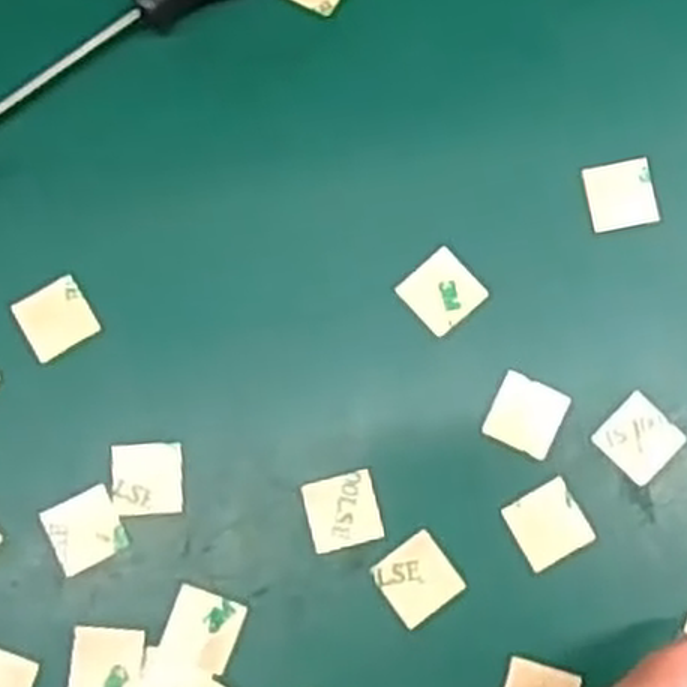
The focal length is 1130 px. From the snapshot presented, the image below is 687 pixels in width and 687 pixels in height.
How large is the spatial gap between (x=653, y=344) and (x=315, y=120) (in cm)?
9.5

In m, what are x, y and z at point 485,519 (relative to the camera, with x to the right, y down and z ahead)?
(0.031, 0.039, 0.248)

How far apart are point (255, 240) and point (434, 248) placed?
0.042 metres

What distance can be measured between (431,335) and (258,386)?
4.1cm

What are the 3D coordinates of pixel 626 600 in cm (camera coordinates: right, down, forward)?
(6.1, 5.6, 24.4)

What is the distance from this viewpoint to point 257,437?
10.03 inches

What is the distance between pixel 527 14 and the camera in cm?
26.4

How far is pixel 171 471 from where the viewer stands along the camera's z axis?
0.256 m

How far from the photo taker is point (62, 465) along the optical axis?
0.257 m

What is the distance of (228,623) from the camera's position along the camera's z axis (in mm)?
248

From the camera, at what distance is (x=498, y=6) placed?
265 millimetres

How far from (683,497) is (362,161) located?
0.347 feet

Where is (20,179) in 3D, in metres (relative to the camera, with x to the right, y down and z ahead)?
(-0.075, -0.039, 0.268)

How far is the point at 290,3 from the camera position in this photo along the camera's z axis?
27.1cm

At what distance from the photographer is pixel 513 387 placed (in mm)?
252

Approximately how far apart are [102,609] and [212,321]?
6.7 cm

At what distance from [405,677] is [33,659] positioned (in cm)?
8.0

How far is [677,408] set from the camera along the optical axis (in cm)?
24.9
